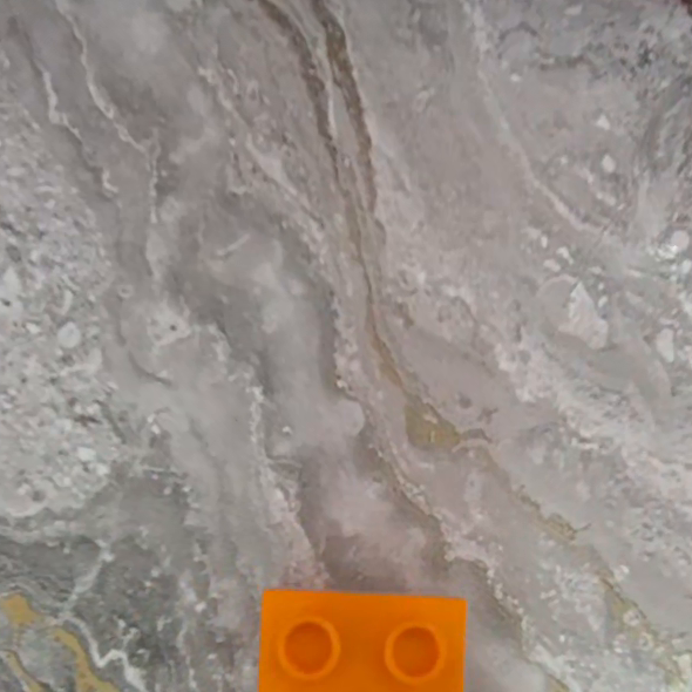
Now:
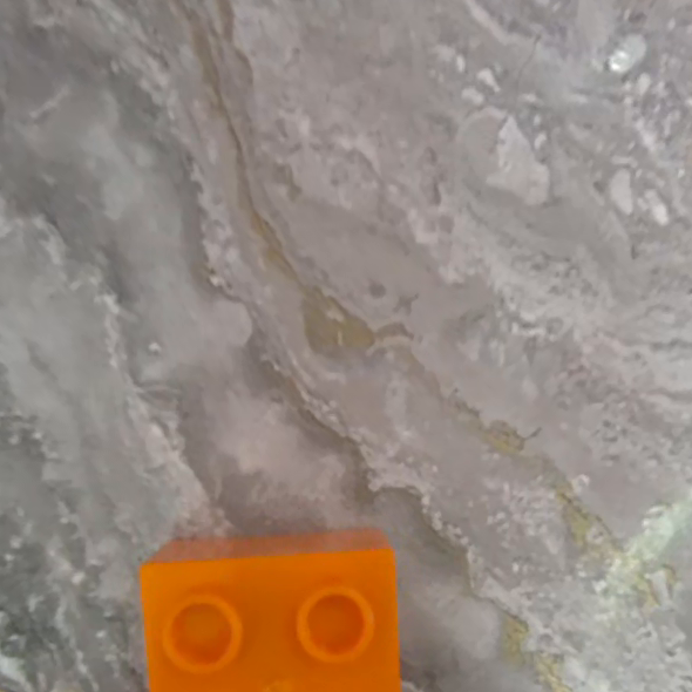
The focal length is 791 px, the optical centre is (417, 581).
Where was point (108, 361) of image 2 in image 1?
[249, 437]
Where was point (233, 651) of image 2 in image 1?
[331, 665]
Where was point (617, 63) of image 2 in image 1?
[666, 251]
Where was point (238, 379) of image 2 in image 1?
[349, 461]
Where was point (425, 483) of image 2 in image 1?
[491, 559]
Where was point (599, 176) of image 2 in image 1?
[648, 332]
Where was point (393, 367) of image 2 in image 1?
[473, 463]
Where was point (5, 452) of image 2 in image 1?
[159, 499]
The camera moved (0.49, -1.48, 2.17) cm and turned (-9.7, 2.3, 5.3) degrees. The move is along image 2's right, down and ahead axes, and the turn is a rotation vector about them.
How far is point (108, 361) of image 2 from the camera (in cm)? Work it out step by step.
Same point in image 1: (249, 437)
Lens distortion: small, but non-square pixels can throw off triangulation
Estimated depth ~ 11.0 cm
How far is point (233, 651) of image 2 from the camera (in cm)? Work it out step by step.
Same point in image 1: (331, 665)
Lens distortion: small
Without the rotation = (331, 665) rotated by (9.7, -2.3, -5.3) degrees = (301, 540)
Shift in y = 540 - 651 = -111 px
Pixels from centre = 540 - 581 = -41 px
Depth = (focal length * move down - pixels from centre * move ahead) / shift = (791 * (-1.48) - (-41) * 2.17) / (-111) = (-1170.68 - (-88.97)) / (-111) = -1081.71 / (-111) = 9.7 cm
